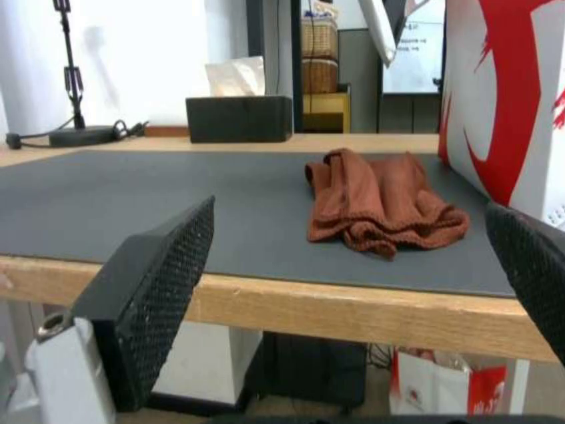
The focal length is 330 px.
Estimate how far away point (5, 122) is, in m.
0.919
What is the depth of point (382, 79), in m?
2.313
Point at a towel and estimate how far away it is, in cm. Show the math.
Location: (379, 204)
Edge pixels: (315, 201), (457, 208)
Size in pixels = √((457 − 315)² + (208 − 201)²) = 142 px
Real size ≈ 12.8 cm
Distance = focal length × real size / size in pixels = 330 × 12.8 / 142 = 29.7 cm
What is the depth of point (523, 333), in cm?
18.2
